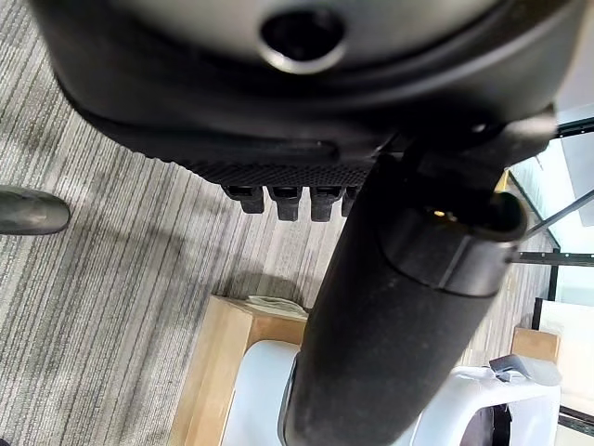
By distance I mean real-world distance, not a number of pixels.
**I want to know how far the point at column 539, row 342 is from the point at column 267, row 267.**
70.8in

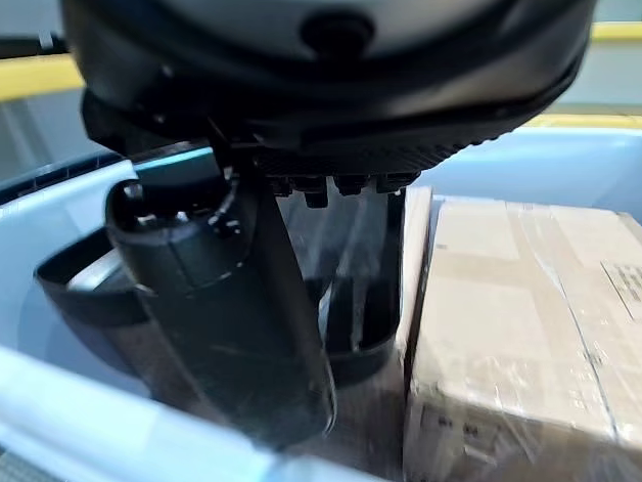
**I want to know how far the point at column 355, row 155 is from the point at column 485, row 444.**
7.7in

